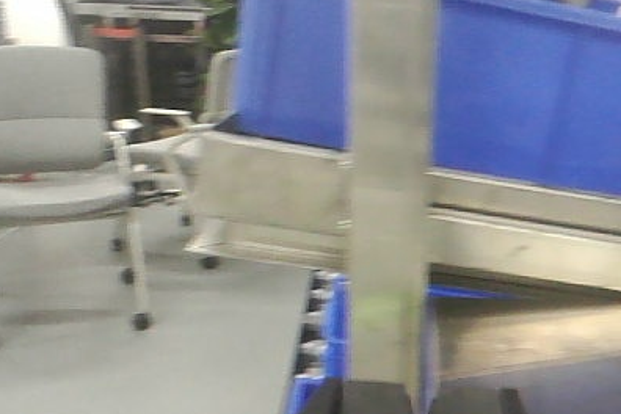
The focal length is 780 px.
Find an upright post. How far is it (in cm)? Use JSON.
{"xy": [391, 146], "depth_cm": 58.6}
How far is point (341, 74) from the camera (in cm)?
72.5
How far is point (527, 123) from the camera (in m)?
0.749
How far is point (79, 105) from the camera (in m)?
2.696
